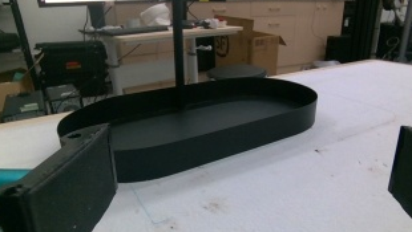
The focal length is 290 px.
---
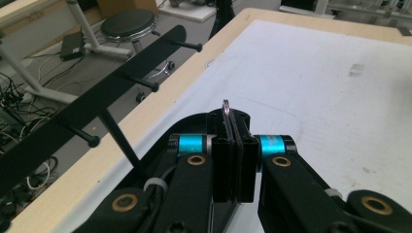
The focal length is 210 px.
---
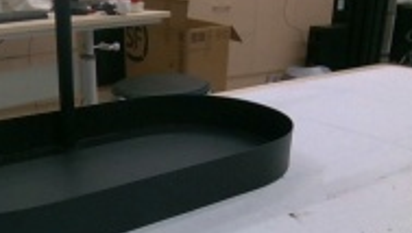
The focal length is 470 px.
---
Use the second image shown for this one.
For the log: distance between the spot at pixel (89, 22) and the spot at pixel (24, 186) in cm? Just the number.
180.5
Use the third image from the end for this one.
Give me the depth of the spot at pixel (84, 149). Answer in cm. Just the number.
8.0
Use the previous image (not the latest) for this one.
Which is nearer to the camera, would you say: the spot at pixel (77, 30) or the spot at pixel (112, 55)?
spot at pixel (112, 55)
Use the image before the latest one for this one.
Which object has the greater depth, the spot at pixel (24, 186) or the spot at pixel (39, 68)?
spot at pixel (39, 68)
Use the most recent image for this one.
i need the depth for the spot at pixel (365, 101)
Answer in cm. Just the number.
55.7
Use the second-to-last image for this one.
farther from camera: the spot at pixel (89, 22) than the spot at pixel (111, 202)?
yes
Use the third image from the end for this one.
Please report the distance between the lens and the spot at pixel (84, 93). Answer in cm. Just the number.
265.6
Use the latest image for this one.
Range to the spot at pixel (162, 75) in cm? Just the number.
159.4
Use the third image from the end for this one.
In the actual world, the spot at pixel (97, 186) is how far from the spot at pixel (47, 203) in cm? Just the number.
2.5
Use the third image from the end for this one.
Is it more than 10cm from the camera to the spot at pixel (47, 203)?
no
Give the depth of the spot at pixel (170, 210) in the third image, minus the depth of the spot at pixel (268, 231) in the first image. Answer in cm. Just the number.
9.4
